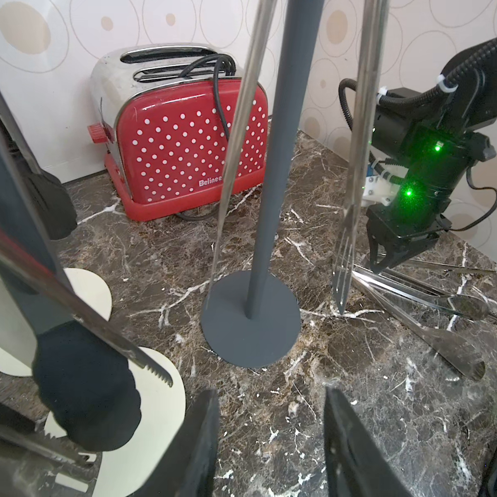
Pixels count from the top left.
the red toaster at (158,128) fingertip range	379 mm
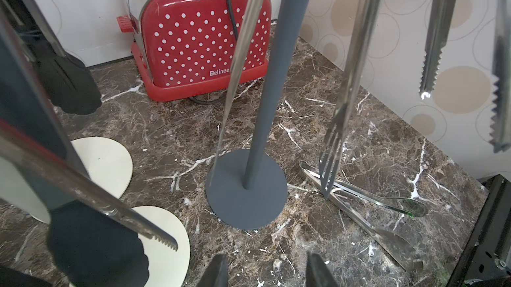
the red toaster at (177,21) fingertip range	367 mm
